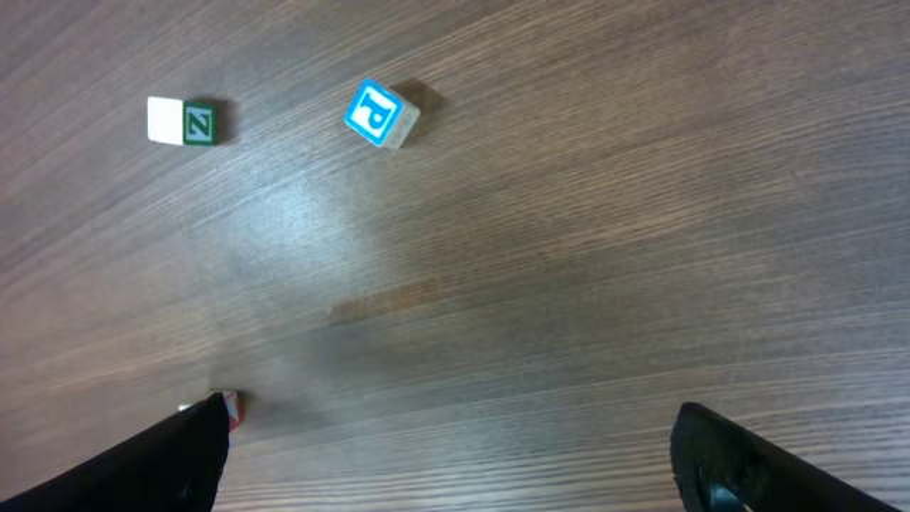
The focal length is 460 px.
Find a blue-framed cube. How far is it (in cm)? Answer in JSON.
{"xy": [380, 115], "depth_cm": 27.0}
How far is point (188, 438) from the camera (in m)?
0.081
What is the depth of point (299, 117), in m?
0.318
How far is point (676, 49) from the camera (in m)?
0.247
